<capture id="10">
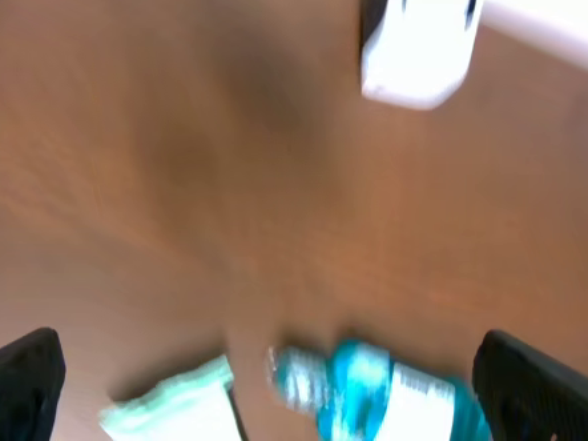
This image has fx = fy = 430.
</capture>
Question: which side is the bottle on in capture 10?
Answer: right

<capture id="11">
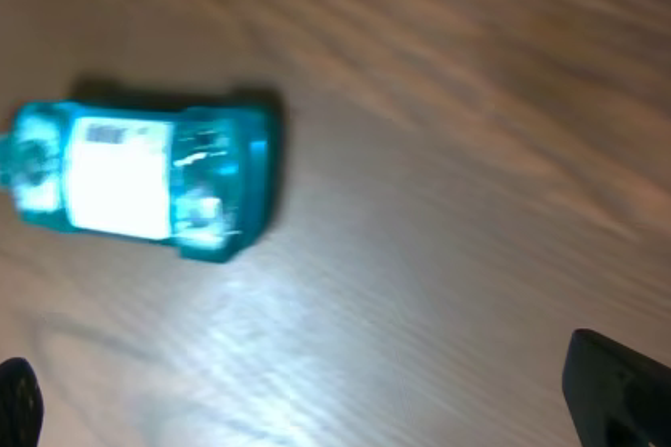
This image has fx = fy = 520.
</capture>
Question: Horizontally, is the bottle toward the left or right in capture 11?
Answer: left

